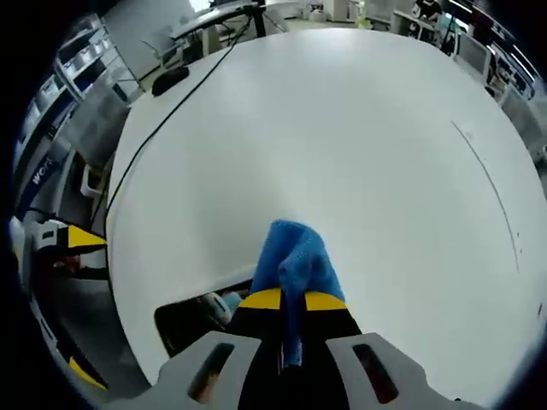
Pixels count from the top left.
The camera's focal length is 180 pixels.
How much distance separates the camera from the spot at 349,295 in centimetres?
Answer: 12.6
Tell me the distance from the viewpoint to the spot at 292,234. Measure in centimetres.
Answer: 11.8
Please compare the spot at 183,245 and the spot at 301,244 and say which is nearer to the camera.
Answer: spot at 301,244
